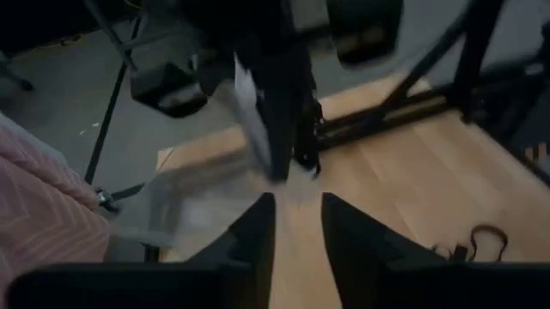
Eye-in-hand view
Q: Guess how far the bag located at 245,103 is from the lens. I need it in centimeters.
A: roughly 17.5 cm
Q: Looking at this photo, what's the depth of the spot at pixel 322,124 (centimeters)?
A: roughly 67.3 cm
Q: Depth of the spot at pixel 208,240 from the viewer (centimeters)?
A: roughly 53.6 cm
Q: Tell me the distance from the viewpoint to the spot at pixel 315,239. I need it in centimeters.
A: roughly 50.6 cm
